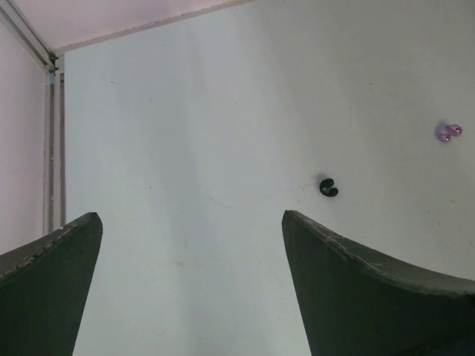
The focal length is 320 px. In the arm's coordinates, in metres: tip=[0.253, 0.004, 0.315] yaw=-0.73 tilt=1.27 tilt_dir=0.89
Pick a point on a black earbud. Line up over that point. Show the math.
Black earbud: at (329, 192)
Spot straight below the gripper: (234, 279)
Offset right in the picture ≈ 0.141 m
Offset up in the picture ≈ 0.114 m
Picture right, in the arm's axes = (cos(yaw), sin(yaw)) = (cos(-0.73), sin(-0.73)) = (0.745, -0.667)
Picture up, in the arm's axes = (-sin(yaw), cos(yaw)) = (0.667, 0.745)
Move = offset right × picture right + offset up × picture up = 0.141 × (0.745, -0.667) + 0.114 × (0.667, 0.745) = (0.181, -0.009) m
Target = tip + move = (0.253, 0.004) + (0.181, -0.009) = (0.434, -0.005) m
Distance to move = √(0.181² + (-0.009)²) = 0.181 m
Lined up before moving (within 0.02 m)? 0.181 ≥ 0.02, so no
